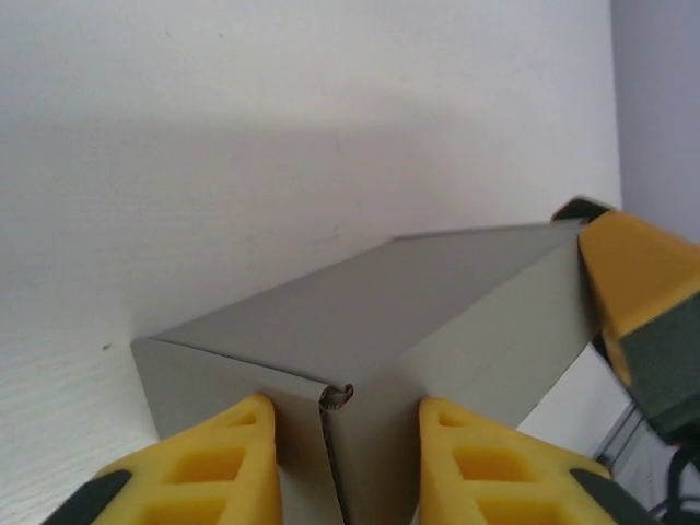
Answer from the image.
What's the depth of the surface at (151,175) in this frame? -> Along the camera's viewing axis, the surface at (151,175) is 145 millimetres out.
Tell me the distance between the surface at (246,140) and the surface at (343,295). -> As the crow flies, the surface at (246,140) to the surface at (343,295) is 77 millimetres.
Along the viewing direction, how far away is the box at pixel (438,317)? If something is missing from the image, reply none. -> In camera coordinates, the box at pixel (438,317) has a depth of 99 millimetres.
